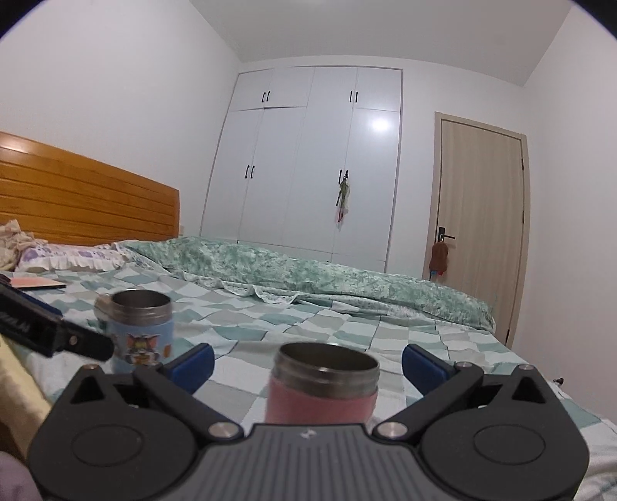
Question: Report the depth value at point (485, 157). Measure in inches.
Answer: around 79 in

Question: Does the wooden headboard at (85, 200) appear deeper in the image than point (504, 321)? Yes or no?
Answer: no

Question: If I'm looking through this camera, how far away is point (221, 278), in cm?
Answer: around 121 cm

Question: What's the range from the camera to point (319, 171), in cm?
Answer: around 236 cm

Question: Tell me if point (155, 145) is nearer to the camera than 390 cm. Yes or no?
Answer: yes

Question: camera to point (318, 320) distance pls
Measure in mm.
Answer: around 864 mm

